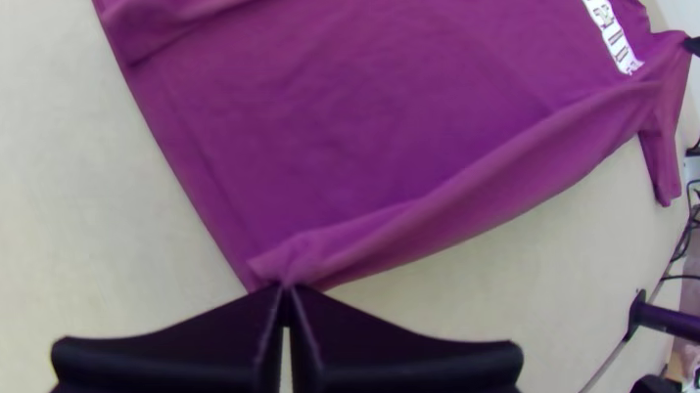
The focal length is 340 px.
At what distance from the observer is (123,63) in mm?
147

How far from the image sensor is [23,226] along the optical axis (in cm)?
12.7

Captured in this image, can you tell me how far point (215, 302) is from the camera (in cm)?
16.1

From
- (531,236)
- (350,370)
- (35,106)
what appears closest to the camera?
(350,370)

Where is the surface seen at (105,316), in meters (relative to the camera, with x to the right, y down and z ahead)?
(-0.133, 0.068, 0.142)

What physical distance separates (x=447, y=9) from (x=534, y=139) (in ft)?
0.354

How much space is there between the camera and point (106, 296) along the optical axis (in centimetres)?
14.3

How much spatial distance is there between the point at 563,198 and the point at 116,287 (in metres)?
0.317

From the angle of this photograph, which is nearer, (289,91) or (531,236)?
(289,91)

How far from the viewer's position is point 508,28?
220mm

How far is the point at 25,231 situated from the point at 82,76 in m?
0.100

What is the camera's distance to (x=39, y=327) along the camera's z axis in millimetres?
127

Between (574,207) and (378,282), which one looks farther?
(574,207)

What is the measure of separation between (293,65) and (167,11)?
0.264 feet

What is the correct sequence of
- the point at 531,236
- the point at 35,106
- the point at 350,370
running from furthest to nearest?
the point at 531,236 → the point at 35,106 → the point at 350,370

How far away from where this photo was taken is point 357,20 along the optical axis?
18.6 cm

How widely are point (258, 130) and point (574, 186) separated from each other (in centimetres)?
25.1

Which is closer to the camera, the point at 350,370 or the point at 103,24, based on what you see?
the point at 350,370

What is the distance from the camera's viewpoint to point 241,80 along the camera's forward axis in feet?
0.546

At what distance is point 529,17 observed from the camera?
0.750 feet

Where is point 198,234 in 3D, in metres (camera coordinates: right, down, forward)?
(-0.077, 0.019, 0.160)

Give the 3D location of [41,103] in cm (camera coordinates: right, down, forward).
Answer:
(-17.8, -5.9, 13.2)

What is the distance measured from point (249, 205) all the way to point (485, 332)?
179 millimetres
